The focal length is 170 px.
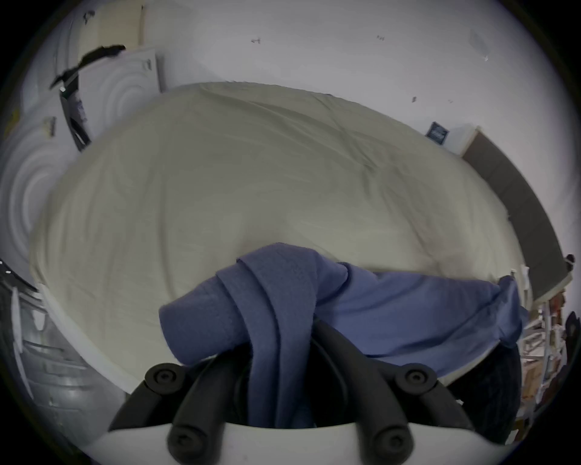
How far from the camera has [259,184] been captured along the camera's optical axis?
25.1 centimetres

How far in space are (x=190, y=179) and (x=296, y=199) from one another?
0.18 m

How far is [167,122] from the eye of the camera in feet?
1.19

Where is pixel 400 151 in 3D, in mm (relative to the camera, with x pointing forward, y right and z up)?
(425, 343, 253)

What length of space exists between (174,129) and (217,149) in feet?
0.67

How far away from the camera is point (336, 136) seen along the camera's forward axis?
1.254 feet

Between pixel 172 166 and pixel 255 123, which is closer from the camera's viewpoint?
pixel 172 166

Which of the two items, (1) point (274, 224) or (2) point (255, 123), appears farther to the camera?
(2) point (255, 123)

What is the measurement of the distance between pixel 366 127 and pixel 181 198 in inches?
23.37

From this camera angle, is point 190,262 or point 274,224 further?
point 274,224

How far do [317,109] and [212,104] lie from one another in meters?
0.37

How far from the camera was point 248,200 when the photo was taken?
233 mm

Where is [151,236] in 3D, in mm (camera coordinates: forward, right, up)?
(184, -188, -4)

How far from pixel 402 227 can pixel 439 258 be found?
98 millimetres

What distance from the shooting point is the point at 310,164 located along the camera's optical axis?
294mm

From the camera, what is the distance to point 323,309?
167mm

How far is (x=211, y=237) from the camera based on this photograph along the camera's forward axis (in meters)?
0.20

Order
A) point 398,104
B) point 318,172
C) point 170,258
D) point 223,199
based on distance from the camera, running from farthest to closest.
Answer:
1. point 398,104
2. point 318,172
3. point 223,199
4. point 170,258

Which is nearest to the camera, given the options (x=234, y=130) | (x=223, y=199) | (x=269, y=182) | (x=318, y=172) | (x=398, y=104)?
(x=223, y=199)

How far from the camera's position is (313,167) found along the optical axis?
290 mm

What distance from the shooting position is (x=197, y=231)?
0.20m

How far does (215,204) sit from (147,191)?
14.4cm

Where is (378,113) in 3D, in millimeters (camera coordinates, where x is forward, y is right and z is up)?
(780, 525, 721)
